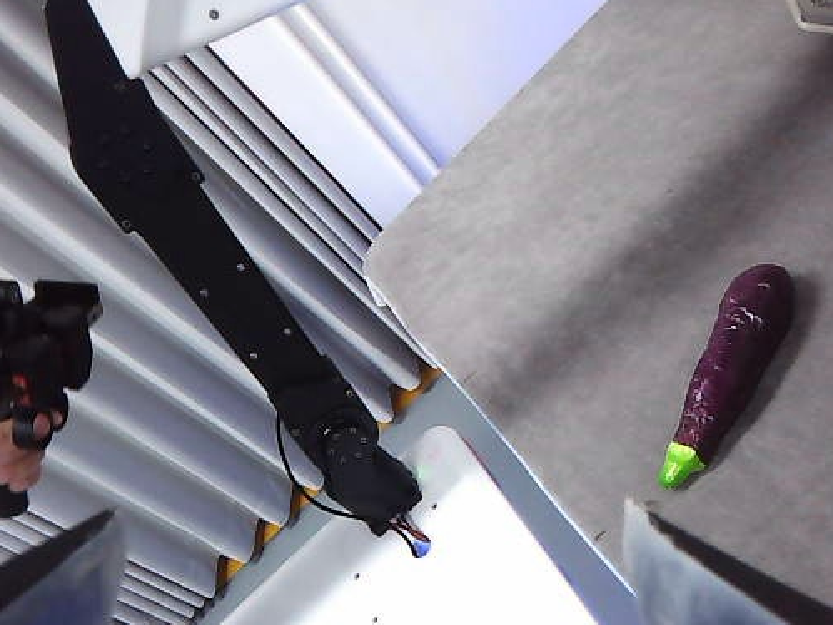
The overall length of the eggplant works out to 6.3 inches.
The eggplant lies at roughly 19.4 inches from the camera.
